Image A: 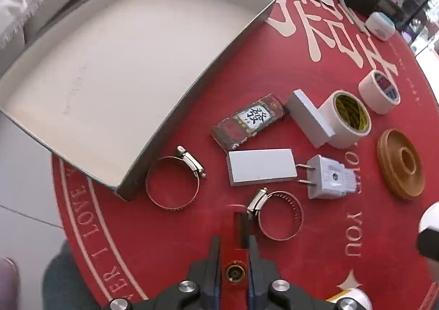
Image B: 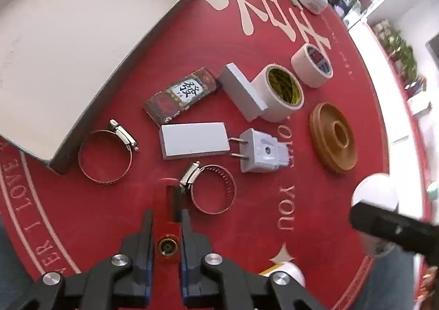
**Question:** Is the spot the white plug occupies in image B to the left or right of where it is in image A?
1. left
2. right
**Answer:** 1

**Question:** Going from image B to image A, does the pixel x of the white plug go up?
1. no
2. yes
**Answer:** 2

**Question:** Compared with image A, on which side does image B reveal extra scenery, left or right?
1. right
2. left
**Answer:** 1

